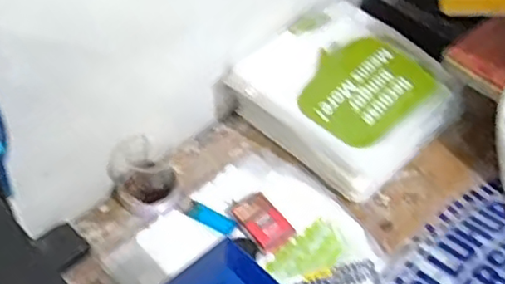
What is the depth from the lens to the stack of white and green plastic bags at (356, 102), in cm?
94.8
